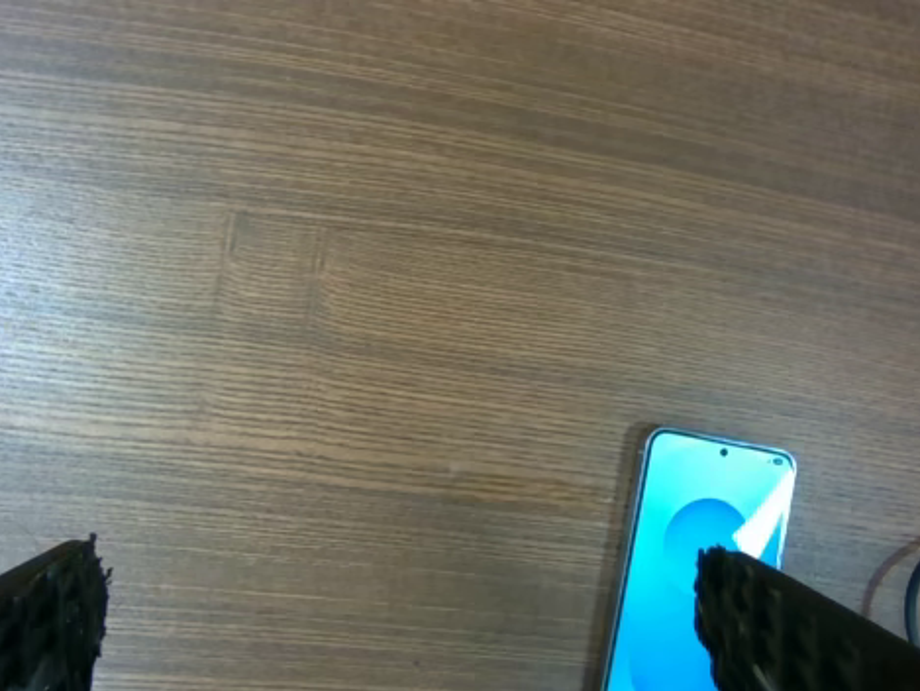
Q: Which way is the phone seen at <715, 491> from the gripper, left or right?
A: right
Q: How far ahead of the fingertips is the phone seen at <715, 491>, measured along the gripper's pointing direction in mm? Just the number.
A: 151
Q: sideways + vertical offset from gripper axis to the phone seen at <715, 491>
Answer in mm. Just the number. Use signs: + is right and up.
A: (132, -102)
